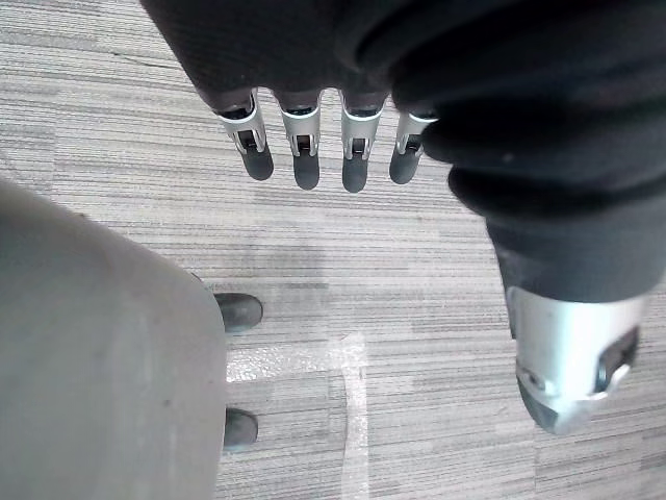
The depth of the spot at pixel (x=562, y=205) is 0.062 meters.
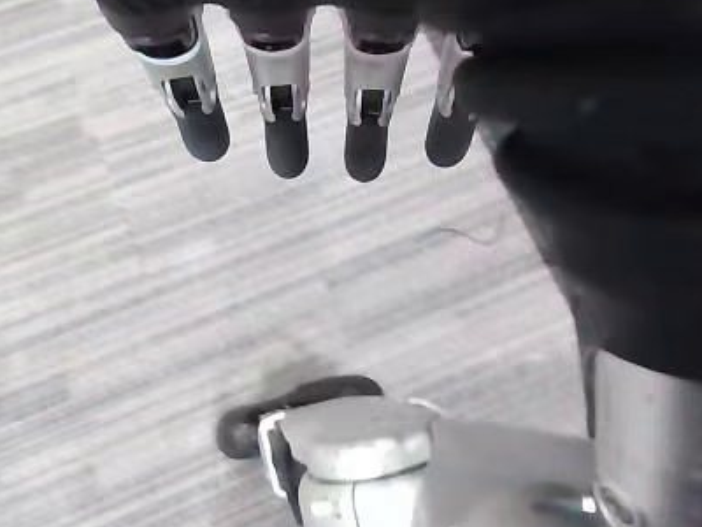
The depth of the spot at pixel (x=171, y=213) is 0.685 meters.
